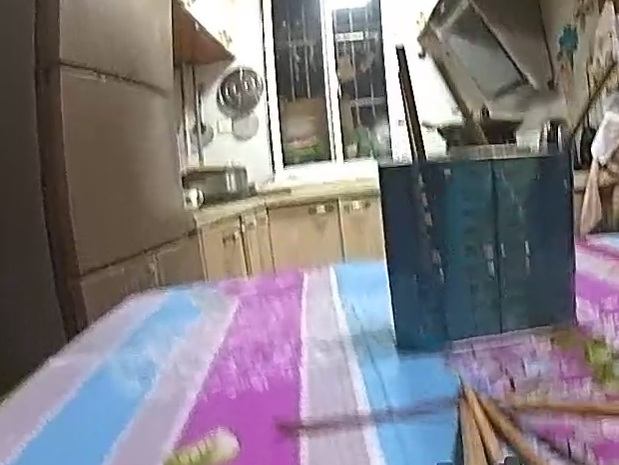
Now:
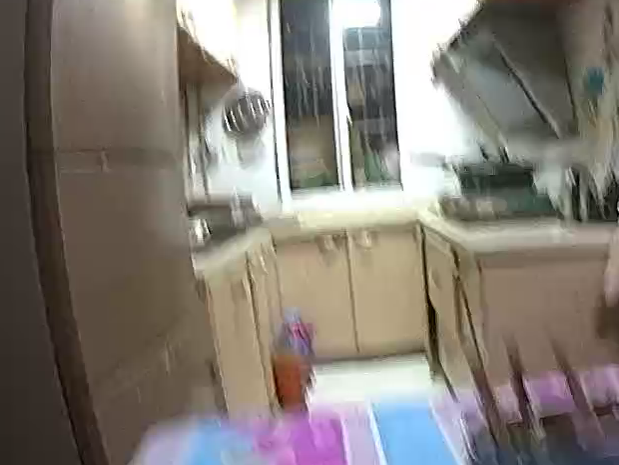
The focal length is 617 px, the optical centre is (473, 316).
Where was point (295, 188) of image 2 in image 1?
[287, 162]
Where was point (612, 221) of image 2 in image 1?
[587, 163]
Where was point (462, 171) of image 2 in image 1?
[446, 130]
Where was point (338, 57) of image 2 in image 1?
[329, 36]
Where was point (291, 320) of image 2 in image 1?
hidden
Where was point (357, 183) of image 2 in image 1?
[349, 156]
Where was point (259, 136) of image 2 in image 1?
[252, 112]
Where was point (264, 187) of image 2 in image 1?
[257, 160]
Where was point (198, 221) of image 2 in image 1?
[192, 190]
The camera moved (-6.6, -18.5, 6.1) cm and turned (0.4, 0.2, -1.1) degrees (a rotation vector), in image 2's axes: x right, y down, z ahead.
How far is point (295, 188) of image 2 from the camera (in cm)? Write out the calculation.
Same point in image 1: (287, 162)
Lens distortion: too large to triangulate
Estimated depth ≈ 359.2 cm
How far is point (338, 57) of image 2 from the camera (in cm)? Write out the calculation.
Same point in image 1: (329, 36)
Lens distortion: too large to triangulate
Estimated depth ≈ 347.9 cm
